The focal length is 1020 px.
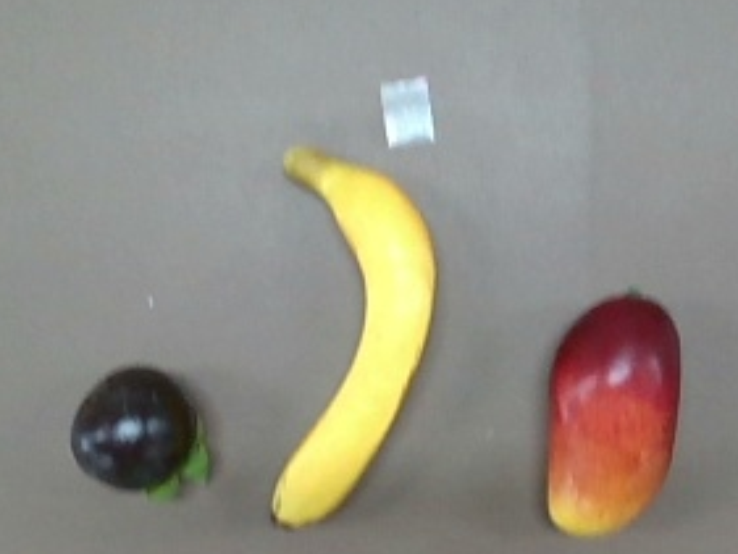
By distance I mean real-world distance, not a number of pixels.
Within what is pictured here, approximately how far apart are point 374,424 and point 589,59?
21.2 centimetres

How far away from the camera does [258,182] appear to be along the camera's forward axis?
533mm

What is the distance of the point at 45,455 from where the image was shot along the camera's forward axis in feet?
1.77

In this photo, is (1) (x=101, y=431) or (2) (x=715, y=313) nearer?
(1) (x=101, y=431)

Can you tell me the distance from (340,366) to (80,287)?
0.14m

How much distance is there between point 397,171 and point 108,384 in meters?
0.18

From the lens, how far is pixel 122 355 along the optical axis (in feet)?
1.76

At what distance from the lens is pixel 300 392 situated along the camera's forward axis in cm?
53.3

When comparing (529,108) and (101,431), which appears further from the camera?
(529,108)

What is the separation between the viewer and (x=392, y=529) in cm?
53.1

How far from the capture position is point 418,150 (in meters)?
0.53

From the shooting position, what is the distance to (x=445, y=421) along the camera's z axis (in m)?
0.53

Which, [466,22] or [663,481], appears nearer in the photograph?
[663,481]

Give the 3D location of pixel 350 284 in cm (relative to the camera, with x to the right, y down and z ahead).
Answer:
(-0.9, 0.5, 53.2)

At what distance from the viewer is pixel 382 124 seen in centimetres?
53.0

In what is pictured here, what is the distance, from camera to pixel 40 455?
0.54 meters

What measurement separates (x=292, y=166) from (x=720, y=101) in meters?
0.22

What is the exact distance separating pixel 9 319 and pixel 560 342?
287 mm

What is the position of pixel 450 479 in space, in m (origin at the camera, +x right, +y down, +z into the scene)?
(0.043, 0.107, 0.530)

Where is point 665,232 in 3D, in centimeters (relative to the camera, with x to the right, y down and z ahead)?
(15.2, -2.2, 52.4)

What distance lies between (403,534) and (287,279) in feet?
0.48
